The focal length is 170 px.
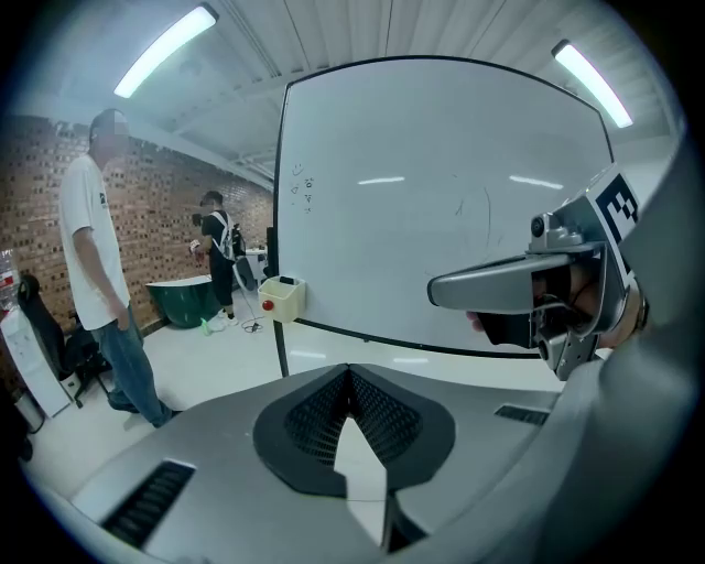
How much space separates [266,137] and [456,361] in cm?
422.5

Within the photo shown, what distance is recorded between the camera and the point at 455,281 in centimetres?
11.5

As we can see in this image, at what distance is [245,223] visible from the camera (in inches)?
131.40

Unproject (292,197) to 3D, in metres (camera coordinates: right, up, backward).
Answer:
(-0.181, 0.254, -0.475)

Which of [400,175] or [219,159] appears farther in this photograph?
[219,159]

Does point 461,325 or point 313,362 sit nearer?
point 461,325

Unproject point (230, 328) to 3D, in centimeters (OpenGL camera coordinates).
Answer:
(-151.3, -63.1, -180.3)

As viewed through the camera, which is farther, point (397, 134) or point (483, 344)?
point (483, 344)

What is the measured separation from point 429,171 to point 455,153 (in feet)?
0.281

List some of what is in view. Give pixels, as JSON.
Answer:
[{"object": "box", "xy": [282, 297]}]

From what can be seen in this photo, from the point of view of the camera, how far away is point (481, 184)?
0.309m

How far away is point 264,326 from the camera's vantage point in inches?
77.45

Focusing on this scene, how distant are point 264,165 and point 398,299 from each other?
4417 millimetres

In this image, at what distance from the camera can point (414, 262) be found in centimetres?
40.3

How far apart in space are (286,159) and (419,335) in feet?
2.222

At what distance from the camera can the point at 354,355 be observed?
1.561 meters

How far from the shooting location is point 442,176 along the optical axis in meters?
0.337

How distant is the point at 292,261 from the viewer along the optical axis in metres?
0.522
